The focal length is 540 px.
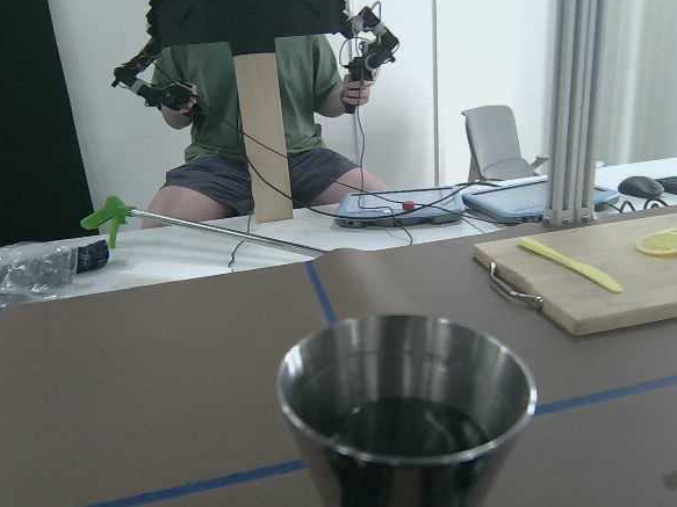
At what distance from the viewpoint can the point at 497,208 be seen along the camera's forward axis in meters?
1.173

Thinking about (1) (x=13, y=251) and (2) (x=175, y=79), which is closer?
(1) (x=13, y=251)

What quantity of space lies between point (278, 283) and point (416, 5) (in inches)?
88.86

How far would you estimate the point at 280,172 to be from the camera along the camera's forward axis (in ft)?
4.312

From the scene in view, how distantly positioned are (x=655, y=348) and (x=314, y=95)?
1436mm

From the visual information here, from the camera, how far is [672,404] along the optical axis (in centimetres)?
39.9

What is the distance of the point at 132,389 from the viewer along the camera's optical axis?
495 mm

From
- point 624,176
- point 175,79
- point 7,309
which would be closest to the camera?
point 7,309

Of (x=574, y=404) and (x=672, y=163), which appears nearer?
(x=574, y=404)

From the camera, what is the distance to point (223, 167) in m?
1.626

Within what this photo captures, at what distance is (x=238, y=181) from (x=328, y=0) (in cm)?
60.6

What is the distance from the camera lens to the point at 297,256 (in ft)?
3.510

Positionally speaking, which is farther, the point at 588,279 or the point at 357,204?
the point at 357,204

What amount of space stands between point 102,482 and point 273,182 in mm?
991

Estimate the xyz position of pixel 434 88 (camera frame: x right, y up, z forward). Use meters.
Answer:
(0.483, 0.827, 2.693)

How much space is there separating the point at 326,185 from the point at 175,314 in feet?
3.293

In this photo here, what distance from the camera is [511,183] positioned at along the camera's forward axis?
4.581 ft

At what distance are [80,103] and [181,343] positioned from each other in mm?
2153

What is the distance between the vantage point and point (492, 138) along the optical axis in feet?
7.350

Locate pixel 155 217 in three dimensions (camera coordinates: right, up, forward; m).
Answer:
(-0.406, 0.080, 1.203)

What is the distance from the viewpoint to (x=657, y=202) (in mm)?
1212

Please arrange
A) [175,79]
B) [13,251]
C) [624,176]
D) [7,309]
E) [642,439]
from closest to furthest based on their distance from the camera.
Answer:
[642,439], [7,309], [13,251], [624,176], [175,79]

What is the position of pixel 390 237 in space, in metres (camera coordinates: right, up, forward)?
(0.110, 0.034, 1.137)
